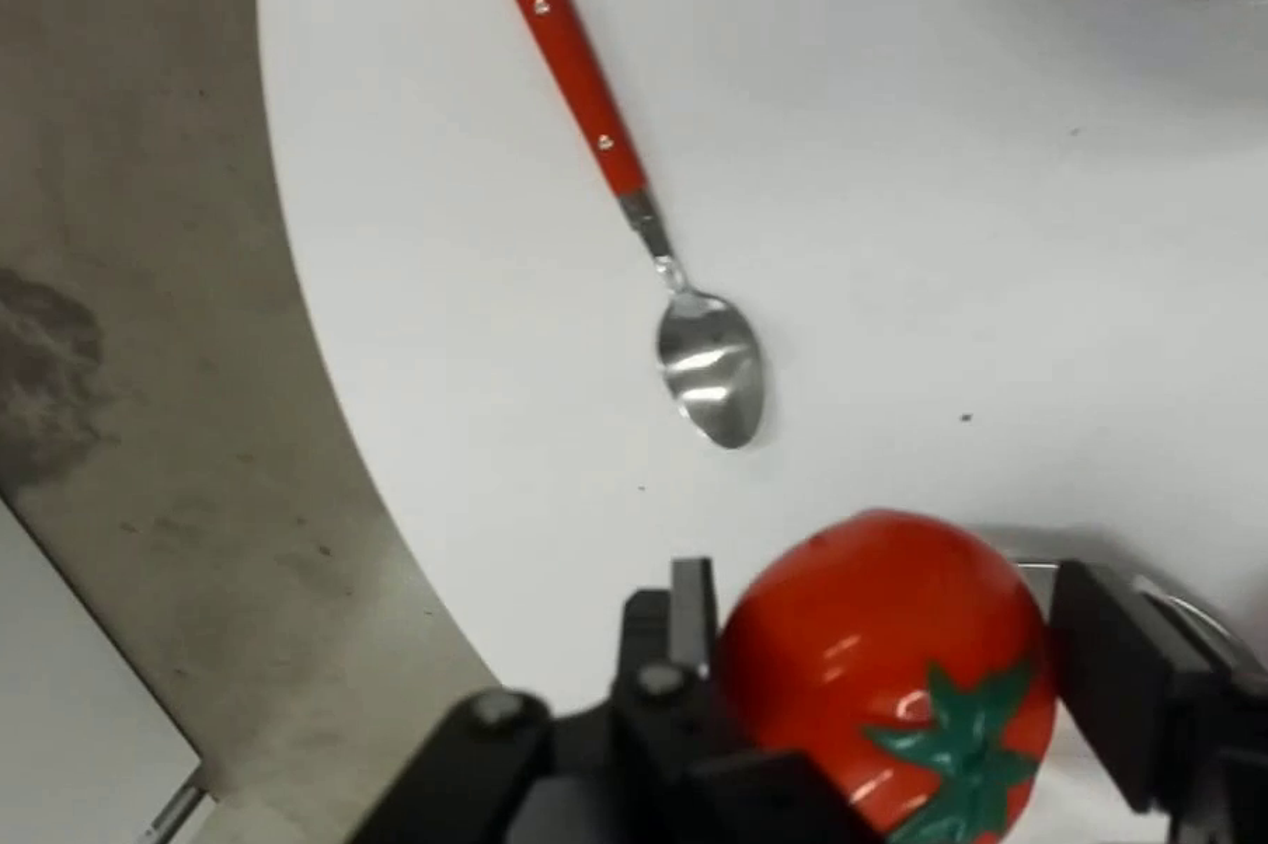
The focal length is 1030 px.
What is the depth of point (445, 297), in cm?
43.7
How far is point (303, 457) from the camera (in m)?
1.327
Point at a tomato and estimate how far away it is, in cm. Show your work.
Pixel: (882, 675)
Edges: (768, 567), (1036, 763)
Size in pixels = sqrt((1036 - 768)^2 + (763 - 567)^2) = 332 px
Physical size: about 5.1 cm
Depth = focal length * physical size / size in pixels = 1030 * 5.1 / 332 = 15.8 cm
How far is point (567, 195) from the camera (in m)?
0.407
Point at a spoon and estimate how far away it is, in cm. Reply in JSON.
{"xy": [709, 352], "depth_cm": 41.8}
